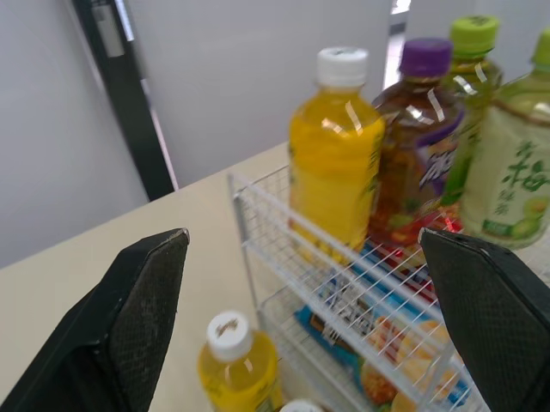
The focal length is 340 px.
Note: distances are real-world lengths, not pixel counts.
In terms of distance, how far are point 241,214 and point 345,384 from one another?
20.3 centimetres

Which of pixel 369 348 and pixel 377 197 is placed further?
pixel 377 197

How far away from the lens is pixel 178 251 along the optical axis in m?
0.09

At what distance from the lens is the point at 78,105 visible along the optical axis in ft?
1.99

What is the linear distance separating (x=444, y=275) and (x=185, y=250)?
0.237ft

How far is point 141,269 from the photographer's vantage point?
7.1cm

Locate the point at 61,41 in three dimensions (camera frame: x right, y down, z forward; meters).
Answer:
(-0.352, -0.271, 0.549)

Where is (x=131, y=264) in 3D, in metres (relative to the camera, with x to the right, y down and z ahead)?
(-0.031, 0.012, 0.072)

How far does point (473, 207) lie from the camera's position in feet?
0.91

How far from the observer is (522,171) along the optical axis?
0.23 metres

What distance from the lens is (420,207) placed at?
25.4 centimetres

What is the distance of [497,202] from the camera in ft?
0.83

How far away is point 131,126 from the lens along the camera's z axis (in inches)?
26.37

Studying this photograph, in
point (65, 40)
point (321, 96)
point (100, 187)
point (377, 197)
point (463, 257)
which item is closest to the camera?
point (463, 257)

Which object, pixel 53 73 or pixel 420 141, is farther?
pixel 53 73

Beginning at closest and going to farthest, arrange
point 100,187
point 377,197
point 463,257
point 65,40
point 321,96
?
point 463,257 < point 321,96 < point 377,197 < point 65,40 < point 100,187

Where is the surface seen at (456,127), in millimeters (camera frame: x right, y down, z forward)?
(122, -54, 228)

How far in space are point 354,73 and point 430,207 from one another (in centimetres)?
12.5

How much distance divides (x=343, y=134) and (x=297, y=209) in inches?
2.85

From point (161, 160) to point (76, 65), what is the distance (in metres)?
0.24

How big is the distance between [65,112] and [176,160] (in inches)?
9.57

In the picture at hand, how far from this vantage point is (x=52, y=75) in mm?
563

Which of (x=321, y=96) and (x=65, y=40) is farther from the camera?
(x=65, y=40)
